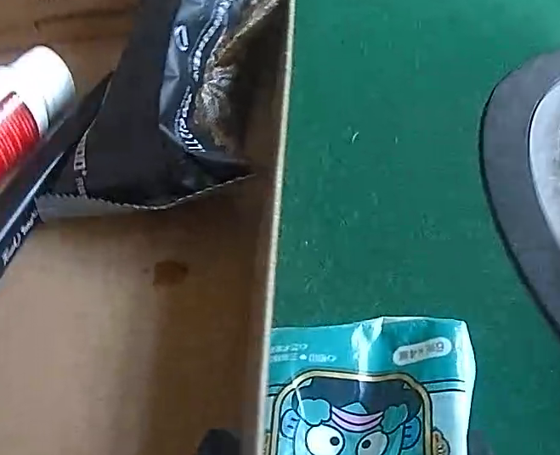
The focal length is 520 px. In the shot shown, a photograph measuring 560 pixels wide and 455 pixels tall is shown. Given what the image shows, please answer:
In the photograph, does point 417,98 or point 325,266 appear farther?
point 417,98

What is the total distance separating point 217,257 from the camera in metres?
0.16

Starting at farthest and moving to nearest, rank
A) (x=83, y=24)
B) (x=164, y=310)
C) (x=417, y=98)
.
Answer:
(x=83, y=24), (x=417, y=98), (x=164, y=310)

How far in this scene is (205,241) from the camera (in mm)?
161

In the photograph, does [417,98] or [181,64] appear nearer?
[181,64]

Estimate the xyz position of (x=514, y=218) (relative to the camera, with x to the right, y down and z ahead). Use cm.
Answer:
(8.1, -0.5, 16.8)

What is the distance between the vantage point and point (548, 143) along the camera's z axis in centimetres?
19.1

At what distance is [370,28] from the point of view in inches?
9.50

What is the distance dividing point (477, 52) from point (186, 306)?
182 millimetres

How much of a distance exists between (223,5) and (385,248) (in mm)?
104

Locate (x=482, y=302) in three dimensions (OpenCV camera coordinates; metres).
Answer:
(0.061, 0.022, 0.149)

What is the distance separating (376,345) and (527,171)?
110mm

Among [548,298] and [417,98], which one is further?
[417,98]

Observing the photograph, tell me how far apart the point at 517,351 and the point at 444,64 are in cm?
14.0

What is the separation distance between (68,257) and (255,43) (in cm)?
9.8

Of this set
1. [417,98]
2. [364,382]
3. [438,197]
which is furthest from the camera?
[417,98]

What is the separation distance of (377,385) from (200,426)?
4.9 centimetres

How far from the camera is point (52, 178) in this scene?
16.2 centimetres

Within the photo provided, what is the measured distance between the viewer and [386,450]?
3.85 inches

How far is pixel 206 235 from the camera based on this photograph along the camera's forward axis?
6.36 inches

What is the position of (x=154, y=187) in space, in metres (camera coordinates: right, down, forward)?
(-0.038, -0.013, 0.153)

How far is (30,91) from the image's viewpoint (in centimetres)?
17.5

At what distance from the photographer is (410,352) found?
4.29 inches
